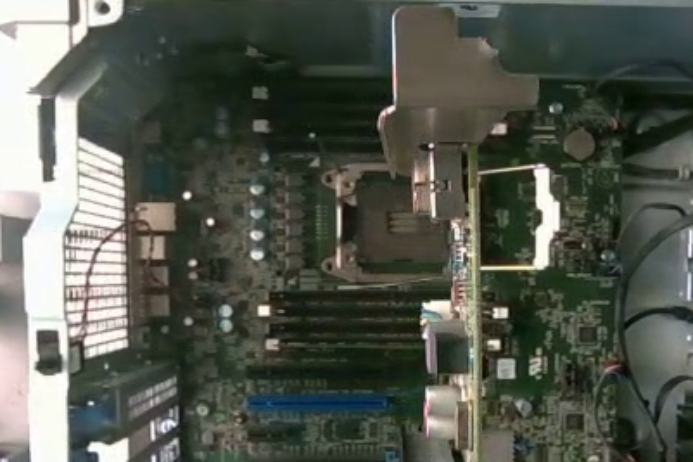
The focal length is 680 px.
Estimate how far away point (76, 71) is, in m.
0.29
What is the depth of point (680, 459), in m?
0.40
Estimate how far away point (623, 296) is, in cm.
43.7
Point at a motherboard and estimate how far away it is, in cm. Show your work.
Pixel: (303, 288)
Opposite edges: (152, 324), (611, 306)
Apparent span = sqrt((611 - 152)^2 + (324 - 306)^2) = 459 px
Physical span: about 29.4 cm
Depth = focal length * physical span / apparent span = 680 * 29.4 / 459 = 43.6 cm
